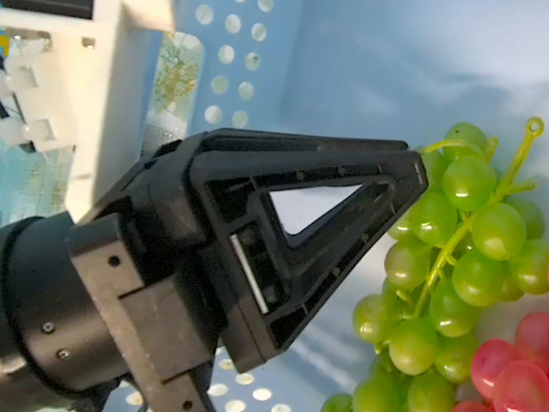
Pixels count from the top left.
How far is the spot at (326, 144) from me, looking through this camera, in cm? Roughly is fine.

19

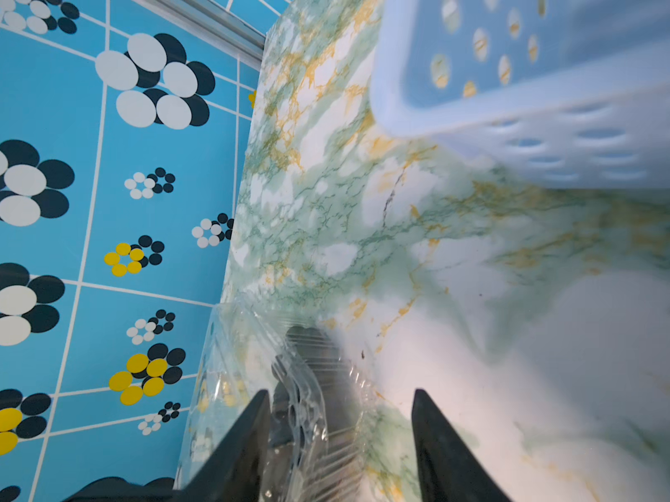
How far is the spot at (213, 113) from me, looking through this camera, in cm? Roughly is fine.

45

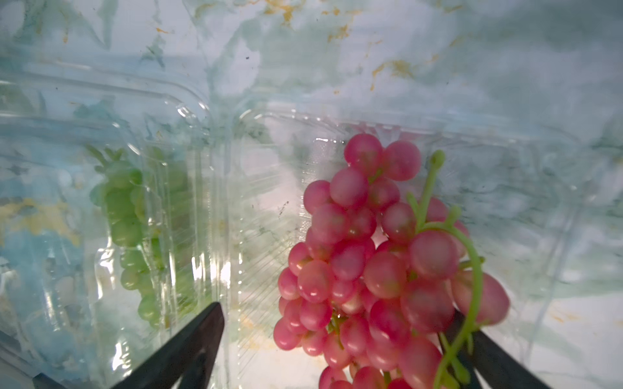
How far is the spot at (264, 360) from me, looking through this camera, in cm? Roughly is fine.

19

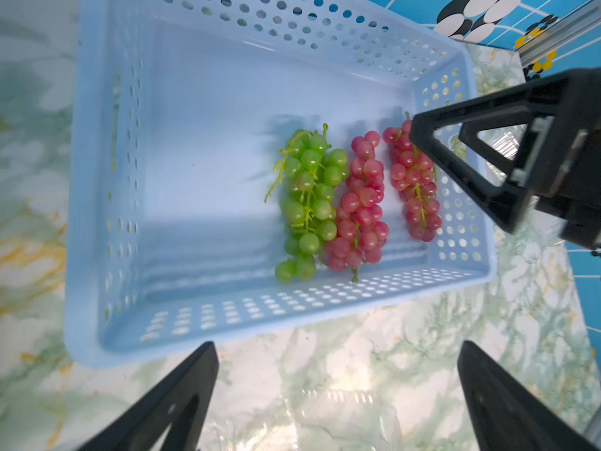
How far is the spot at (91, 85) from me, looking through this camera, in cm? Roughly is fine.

14

